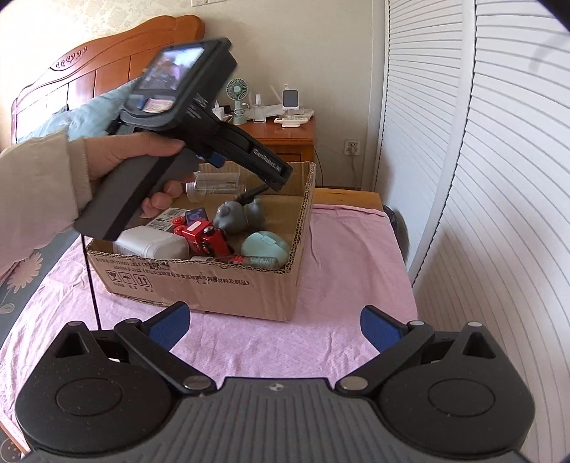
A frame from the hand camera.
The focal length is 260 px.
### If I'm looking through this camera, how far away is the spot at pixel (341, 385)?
5.6 centimeters

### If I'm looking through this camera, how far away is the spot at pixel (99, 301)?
29.9 centimeters

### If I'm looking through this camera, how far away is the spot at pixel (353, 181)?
140.0 centimeters

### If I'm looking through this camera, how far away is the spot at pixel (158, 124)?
13.9 centimeters

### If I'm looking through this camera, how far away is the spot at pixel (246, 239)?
32.0 centimeters

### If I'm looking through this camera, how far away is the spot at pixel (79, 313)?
28.4 centimeters

